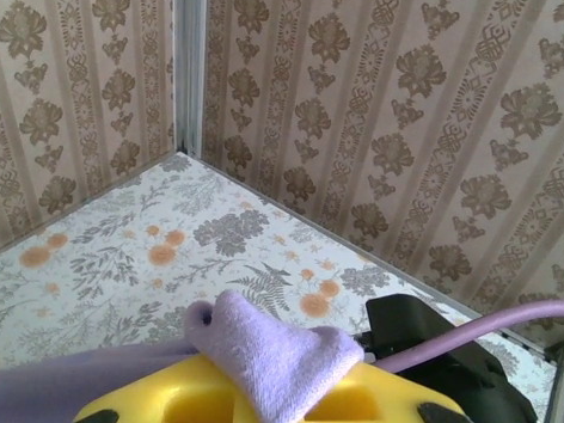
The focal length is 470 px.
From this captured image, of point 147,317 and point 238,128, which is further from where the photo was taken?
point 238,128

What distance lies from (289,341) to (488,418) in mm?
201

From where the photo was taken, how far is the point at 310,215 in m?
0.869

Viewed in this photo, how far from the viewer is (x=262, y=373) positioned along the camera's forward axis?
0.073 metres

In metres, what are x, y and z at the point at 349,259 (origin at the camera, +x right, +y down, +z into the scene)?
(0.106, 0.076, 0.748)

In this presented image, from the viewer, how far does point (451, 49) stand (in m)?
0.579

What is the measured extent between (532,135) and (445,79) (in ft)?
0.412

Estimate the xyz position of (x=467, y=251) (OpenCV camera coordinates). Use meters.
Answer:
(0.278, 0.059, 0.715)

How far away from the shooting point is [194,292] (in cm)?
65.8

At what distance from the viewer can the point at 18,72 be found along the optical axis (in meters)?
0.576

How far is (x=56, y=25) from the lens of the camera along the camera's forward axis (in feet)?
1.938

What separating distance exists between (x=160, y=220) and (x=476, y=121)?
0.490 m

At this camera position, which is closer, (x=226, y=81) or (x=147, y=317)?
(x=147, y=317)

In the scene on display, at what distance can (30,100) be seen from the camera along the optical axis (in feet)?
2.005

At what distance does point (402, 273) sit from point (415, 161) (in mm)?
185

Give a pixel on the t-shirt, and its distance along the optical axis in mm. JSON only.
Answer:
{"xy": [277, 355], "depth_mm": 79}

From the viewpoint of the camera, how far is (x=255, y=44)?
74.1 centimetres

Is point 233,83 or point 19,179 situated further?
point 233,83
